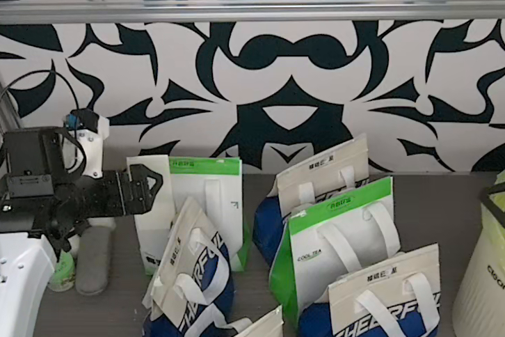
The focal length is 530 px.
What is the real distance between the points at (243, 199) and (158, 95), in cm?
34.9
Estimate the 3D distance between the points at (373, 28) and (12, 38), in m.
0.702
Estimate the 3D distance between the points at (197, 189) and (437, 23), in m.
0.560
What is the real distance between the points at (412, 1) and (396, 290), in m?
0.549
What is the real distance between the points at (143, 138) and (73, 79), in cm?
20.0
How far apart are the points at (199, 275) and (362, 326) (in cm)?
27.7
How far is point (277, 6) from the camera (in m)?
0.951
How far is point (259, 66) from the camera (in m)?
1.065
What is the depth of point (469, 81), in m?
1.103
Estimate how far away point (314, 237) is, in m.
0.844
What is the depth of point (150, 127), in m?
1.192
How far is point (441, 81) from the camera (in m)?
1.105
